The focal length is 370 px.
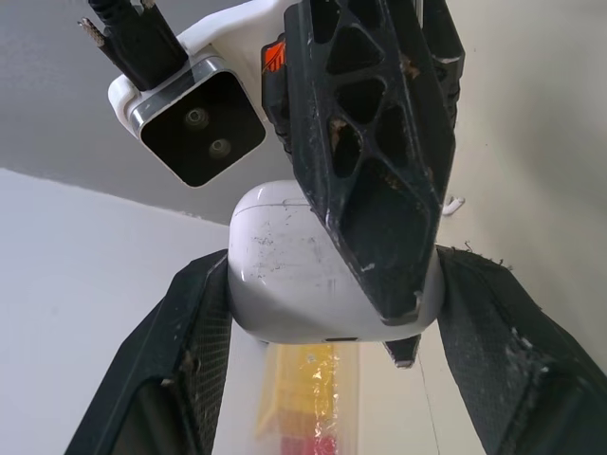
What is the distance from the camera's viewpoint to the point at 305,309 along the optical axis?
0.08m

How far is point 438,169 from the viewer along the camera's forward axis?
64 mm

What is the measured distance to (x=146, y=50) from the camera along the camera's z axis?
0.12 meters

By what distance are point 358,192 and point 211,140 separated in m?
0.10

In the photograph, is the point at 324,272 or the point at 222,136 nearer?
the point at 324,272

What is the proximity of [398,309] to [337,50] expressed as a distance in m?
0.05

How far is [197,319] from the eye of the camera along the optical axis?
6.8 cm

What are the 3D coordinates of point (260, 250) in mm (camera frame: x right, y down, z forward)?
(-10, 5, 86)

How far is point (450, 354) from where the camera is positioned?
8.6 cm

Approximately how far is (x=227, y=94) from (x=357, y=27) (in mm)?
74

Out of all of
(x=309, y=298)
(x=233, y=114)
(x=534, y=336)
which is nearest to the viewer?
(x=534, y=336)

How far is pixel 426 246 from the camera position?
0.06m

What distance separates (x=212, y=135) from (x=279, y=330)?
87mm

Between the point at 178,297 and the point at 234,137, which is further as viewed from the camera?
the point at 234,137

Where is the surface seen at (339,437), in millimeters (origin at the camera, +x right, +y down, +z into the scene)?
(39, 233, 411)

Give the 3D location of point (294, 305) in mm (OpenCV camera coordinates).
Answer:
(-2, 17, 83)

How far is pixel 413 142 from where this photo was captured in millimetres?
64

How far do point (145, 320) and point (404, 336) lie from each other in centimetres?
5.6

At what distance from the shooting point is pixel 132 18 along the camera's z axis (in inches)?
4.46

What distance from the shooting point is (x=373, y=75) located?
0.224ft

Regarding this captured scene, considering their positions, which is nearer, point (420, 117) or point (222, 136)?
point (420, 117)

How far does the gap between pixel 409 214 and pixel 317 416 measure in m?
0.46

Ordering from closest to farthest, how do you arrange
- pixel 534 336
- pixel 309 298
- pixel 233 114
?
pixel 534 336 < pixel 309 298 < pixel 233 114
